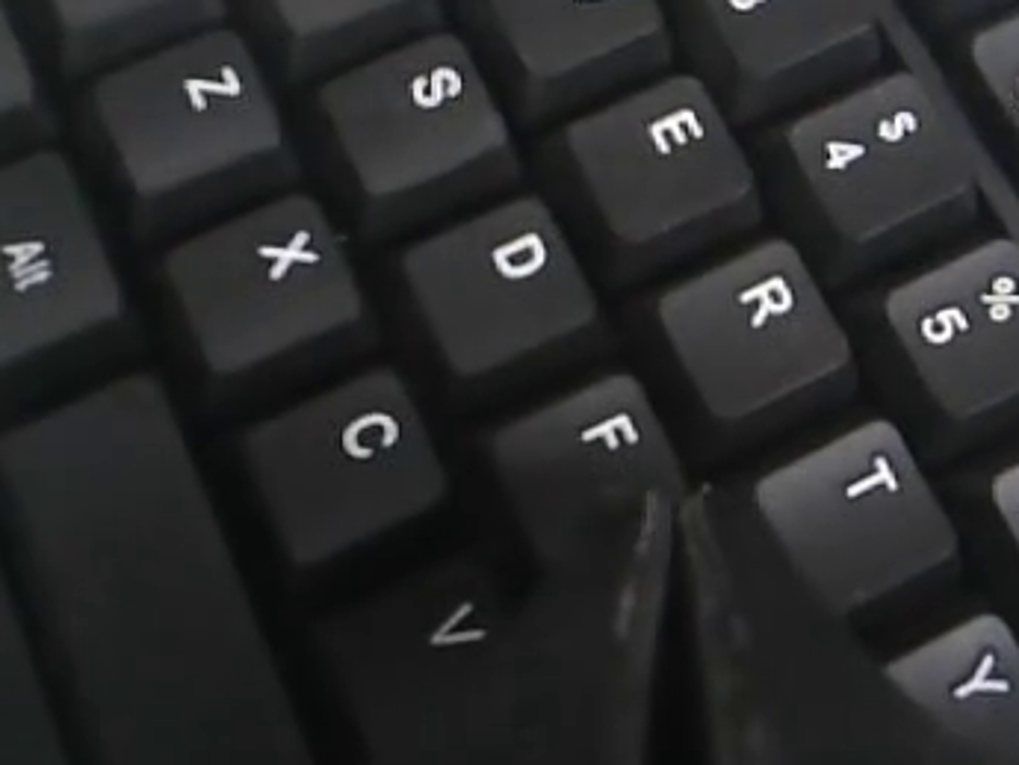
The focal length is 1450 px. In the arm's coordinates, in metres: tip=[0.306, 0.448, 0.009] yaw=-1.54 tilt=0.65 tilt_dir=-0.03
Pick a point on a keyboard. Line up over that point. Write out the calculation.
Keyboard: at (364, 90)
Where the gripper would land: (669, 678)
Offset right in the picture ≈ -0.029 m
Offset up in the picture ≈ 0.054 m
Picture right, in the arm's axes = (cos(yaw), sin(yaw)) = (cos(-1.54), sin(-1.54)) = (0.031, -1.000)
Picture up, in the arm's axes = (-sin(yaw), cos(yaw)) = (1.000, 0.031)
Move = offset right × picture right + offset up × picture up = -0.029 × (0.031, -1.000) + 0.054 × (1.000, 0.031) = (0.053, 0.031) m
Target = tip + move = (0.306, 0.448) + (0.053, 0.031) = (0.359, 0.479) m
Length of the move = √(0.053² + 0.031²) = 0.061 m
Already lined up (within 0.02 m)? 0.061 ≥ 0.02, so no
